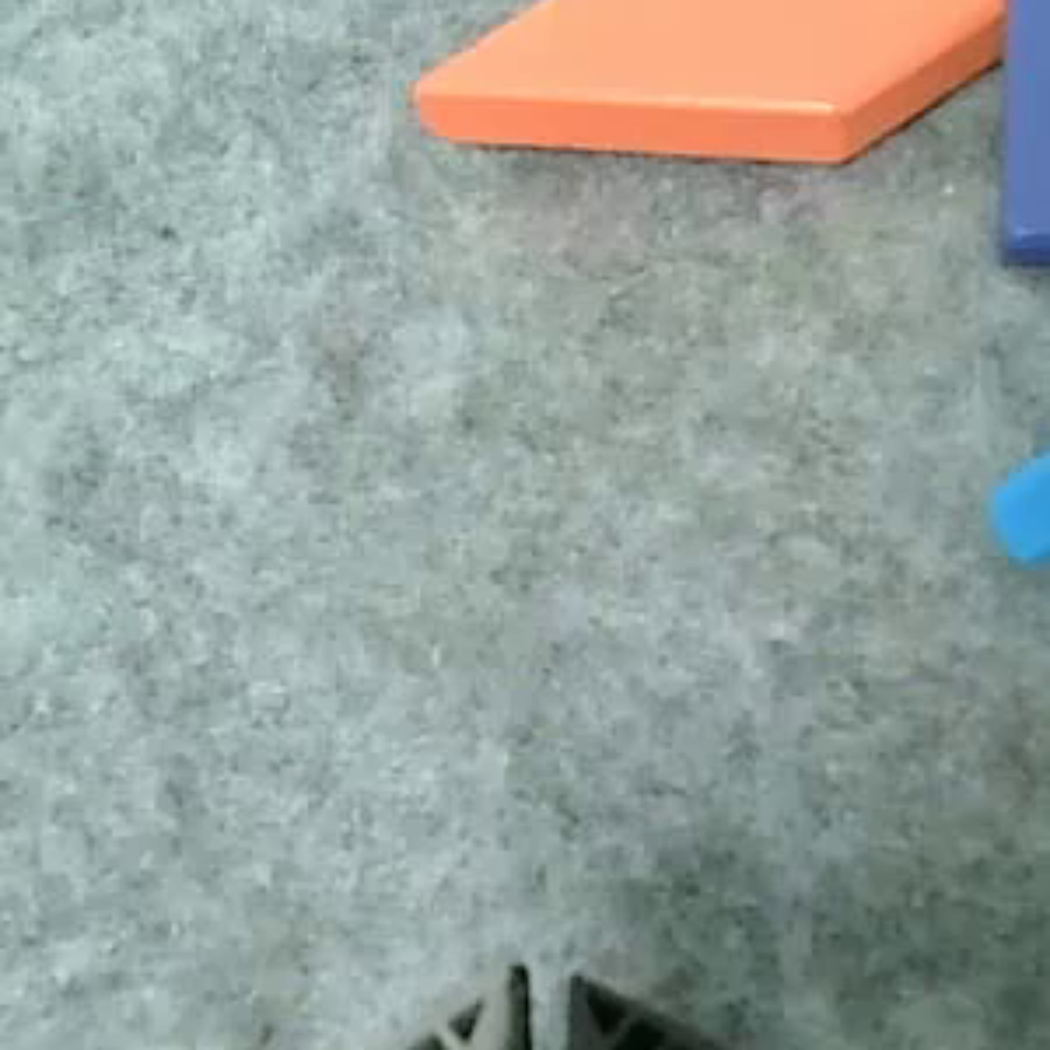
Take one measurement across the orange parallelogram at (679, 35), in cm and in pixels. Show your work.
Actual span ≈ 4.9 cm
Edges: (490, 29), (1001, 46)
Span in the image = √((1001 − 490)² + (46 − 29)²) = 511 px
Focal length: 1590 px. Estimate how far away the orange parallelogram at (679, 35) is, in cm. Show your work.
Depth = focal length × actual span / span in the image = 1590 × 4.9 / 511 = 15.2 cm
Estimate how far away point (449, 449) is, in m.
0.15
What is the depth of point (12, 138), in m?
0.17
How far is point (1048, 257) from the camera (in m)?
0.14
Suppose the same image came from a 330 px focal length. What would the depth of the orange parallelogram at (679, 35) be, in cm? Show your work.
Depth = focal length × actual span / span in the image = 330 × 4.9 / 511 = 3.2 cm
